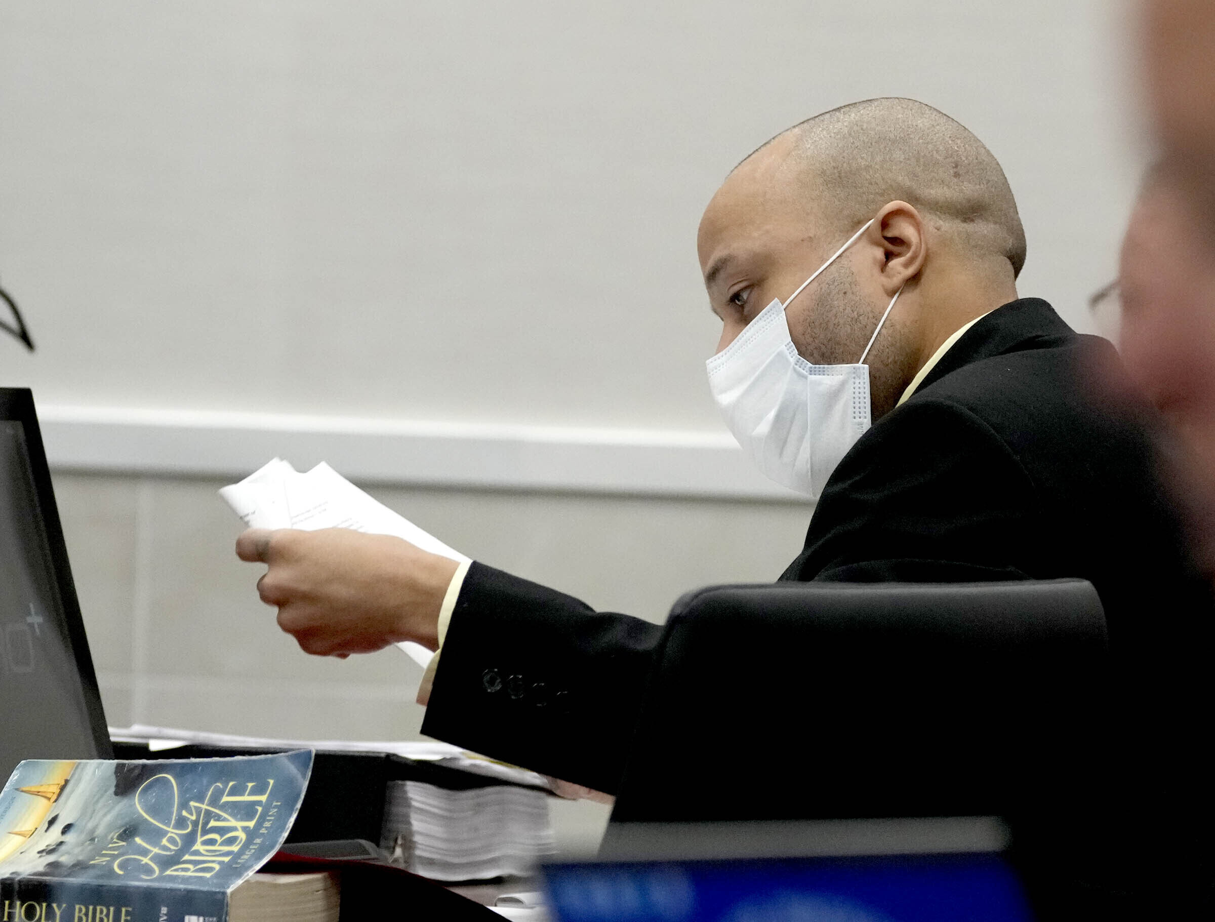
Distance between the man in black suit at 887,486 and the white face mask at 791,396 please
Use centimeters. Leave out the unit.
31.6
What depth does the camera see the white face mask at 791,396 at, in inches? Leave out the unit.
52.1
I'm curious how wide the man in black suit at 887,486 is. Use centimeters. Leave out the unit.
46.1
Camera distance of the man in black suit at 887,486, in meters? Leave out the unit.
1.012
